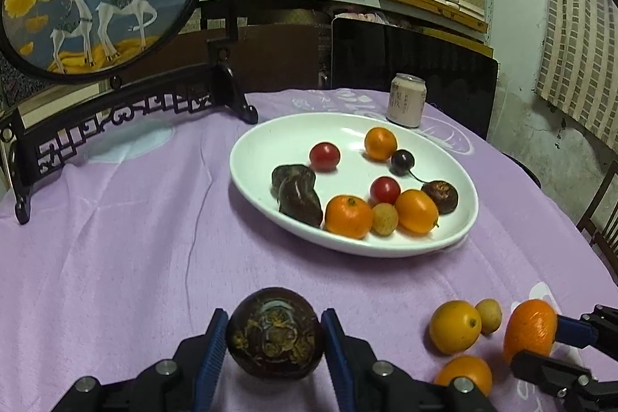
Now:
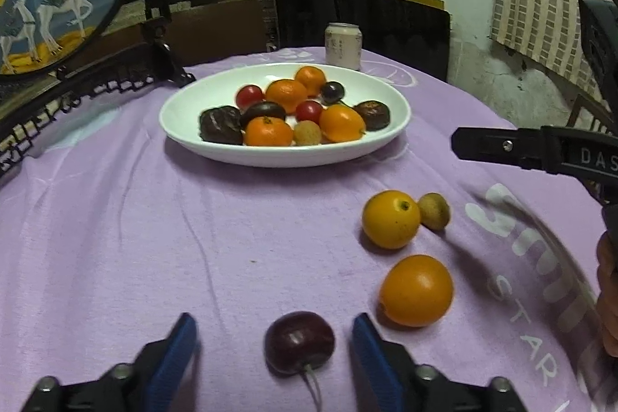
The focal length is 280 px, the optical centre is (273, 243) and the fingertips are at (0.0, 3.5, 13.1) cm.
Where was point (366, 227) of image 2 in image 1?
[433, 334]
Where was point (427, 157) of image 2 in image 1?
[483, 246]
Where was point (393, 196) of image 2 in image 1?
[463, 310]
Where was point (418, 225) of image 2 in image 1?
[478, 335]
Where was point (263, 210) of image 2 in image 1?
[338, 299]
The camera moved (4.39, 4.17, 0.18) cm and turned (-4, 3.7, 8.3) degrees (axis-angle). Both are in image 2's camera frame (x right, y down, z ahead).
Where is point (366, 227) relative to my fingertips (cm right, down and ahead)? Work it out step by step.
In image 1: (433, 334)
Lens distortion: too large to triangulate
Depth ≈ 15.5 cm
Right of the camera ≈ 5.3 cm
Down from the camera ≈ -0.9 cm
From the fingertips = (right, down, depth) − fingertips = (5.3, -0.9, 15.5) − (0.0, 3.5, 13.1) = (5.3, -4.4, 2.4) cm
Would closing now pinch that exact spot? no
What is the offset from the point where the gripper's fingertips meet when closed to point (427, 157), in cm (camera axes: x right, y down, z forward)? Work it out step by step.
In image 1: (483, 246)
Lens distortion: too large to triangulate
Depth ≈ 22.8 cm
Right of the camera ≈ 14.6 cm
Down from the camera ≈ -8.2 cm
From the fingertips = (right, down, depth) − fingertips = (14.6, -8.2, 22.8) − (0.0, 3.5, 13.1) = (14.6, -11.7, 9.7) cm
Would closing now pinch that exact spot? no
